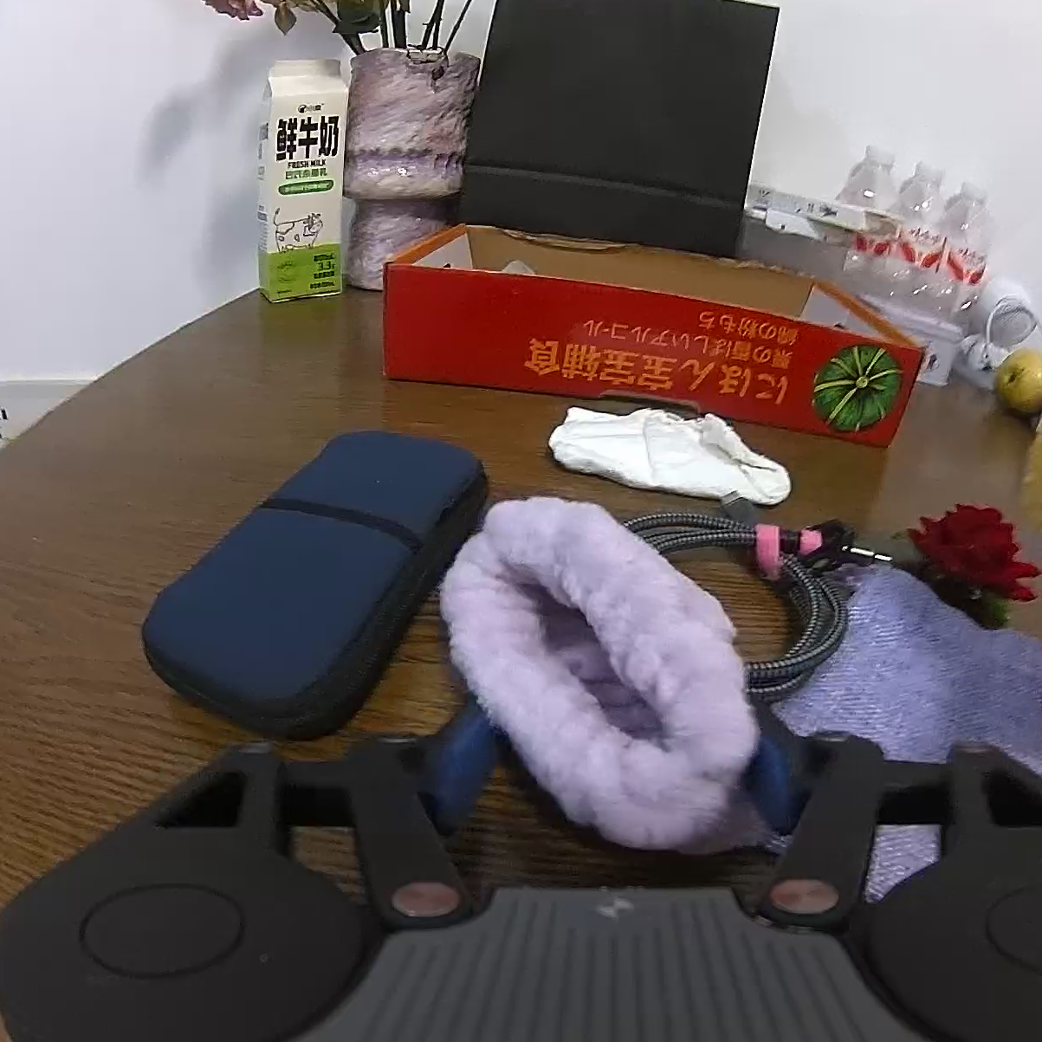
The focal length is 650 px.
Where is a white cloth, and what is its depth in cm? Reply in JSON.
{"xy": [651, 449], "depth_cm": 30.5}
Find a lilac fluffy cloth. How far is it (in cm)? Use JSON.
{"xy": [535, 581], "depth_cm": 15.6}
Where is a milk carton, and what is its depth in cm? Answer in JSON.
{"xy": [305, 97], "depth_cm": 40.6}
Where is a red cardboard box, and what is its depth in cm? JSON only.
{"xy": [752, 343], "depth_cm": 35.2}
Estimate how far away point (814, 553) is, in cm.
23.1
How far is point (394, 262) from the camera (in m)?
0.329
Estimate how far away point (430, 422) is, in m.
0.321
